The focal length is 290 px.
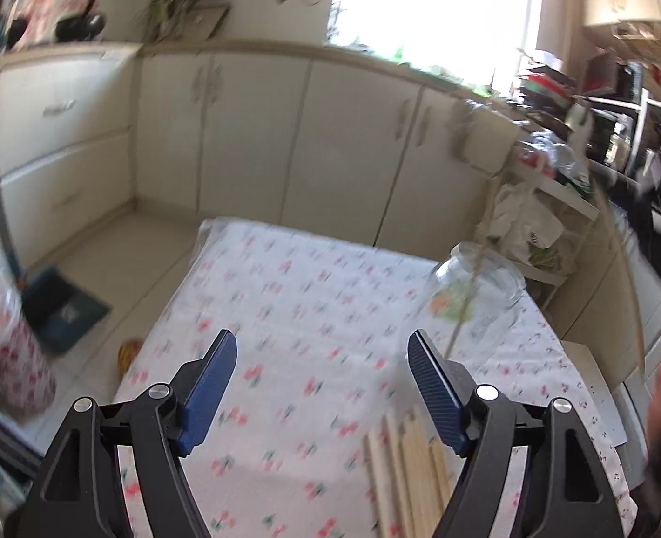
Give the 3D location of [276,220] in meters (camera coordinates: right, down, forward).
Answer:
(-0.210, -0.190, 1.097)

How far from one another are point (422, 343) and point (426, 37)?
163.6 cm

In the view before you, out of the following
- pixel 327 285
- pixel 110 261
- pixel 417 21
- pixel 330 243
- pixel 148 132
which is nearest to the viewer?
pixel 327 285

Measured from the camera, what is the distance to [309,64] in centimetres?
76.8

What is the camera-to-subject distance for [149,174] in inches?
41.00

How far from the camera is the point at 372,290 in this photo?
0.35 meters

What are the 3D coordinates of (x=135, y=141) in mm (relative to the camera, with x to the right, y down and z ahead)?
(-856, -555, 955)

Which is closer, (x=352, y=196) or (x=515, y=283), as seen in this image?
(x=515, y=283)

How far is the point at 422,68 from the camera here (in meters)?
1.16

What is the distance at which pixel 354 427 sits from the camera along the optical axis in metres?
0.19

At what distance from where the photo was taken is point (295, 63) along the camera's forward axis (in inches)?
30.21

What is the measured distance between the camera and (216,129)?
0.92 meters

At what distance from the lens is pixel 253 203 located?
1.07m

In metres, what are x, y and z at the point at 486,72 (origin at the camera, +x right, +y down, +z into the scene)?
(0.800, -0.976, 1.030)

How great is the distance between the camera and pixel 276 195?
40.99 inches

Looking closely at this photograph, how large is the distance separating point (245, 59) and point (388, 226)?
809 mm

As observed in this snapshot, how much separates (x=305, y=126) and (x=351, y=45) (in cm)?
74.4

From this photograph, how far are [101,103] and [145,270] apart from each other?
2.244ft

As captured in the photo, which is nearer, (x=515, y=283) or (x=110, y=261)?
(x=515, y=283)

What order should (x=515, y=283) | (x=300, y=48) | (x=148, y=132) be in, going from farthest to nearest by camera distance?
1. (x=148, y=132)
2. (x=300, y=48)
3. (x=515, y=283)

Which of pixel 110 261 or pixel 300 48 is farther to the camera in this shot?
pixel 110 261

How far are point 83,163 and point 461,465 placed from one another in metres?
1.28

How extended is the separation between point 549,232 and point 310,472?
2.878 feet
